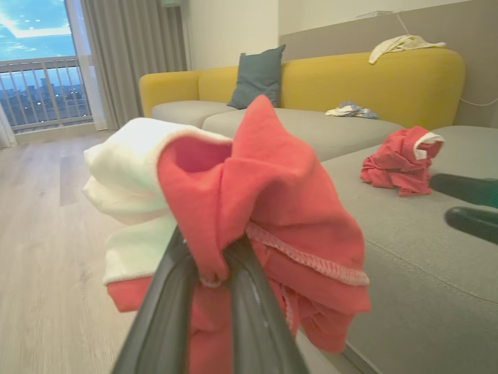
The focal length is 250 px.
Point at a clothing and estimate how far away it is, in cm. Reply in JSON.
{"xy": [395, 169], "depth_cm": 49.3}
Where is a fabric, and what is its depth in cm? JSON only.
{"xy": [258, 76], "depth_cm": 187.0}
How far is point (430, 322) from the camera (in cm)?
33.6
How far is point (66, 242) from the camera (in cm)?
106.8
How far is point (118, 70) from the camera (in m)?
3.361
